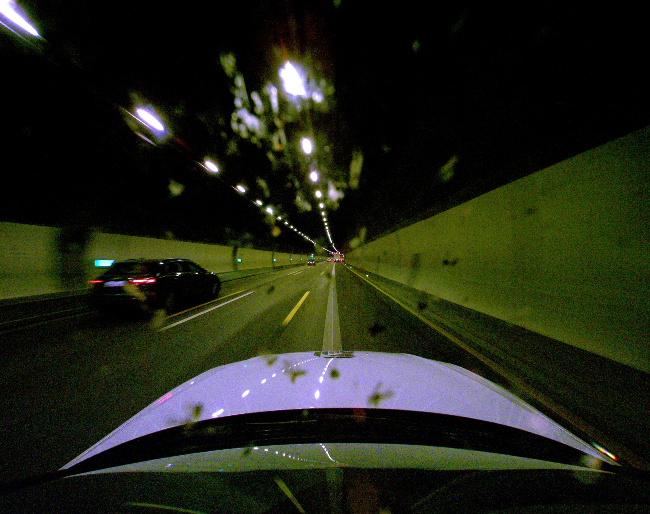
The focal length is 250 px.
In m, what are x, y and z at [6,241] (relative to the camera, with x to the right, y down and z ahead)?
(-12.46, -0.58, 10.07)

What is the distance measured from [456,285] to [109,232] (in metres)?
17.7

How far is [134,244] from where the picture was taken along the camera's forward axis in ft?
53.4

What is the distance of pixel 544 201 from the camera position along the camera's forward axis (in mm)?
4561

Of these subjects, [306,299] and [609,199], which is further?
[306,299]

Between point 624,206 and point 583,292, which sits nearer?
point 624,206

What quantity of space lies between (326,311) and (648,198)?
6.17 m

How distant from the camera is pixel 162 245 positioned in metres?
18.8

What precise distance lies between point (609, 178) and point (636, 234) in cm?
85

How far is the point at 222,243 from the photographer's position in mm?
28436

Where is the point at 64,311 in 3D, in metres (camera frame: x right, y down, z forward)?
(-5.09, 1.04, 5.00)

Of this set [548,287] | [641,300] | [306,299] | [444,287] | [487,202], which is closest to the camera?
[641,300]

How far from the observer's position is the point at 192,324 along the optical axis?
19.3 feet

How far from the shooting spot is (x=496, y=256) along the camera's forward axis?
602 cm

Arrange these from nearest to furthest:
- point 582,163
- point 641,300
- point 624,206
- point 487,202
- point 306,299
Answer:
point 641,300 → point 624,206 → point 582,163 → point 487,202 → point 306,299

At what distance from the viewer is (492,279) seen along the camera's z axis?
19.9ft

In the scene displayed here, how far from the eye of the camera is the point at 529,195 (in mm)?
4878

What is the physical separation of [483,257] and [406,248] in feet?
23.1

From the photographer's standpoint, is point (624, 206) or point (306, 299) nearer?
point (624, 206)

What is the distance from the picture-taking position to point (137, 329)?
550 centimetres

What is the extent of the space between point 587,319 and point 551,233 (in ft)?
5.20

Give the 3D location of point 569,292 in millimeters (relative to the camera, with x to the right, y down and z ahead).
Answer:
(4069, 581, 4052)

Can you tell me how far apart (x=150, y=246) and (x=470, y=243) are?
19510mm
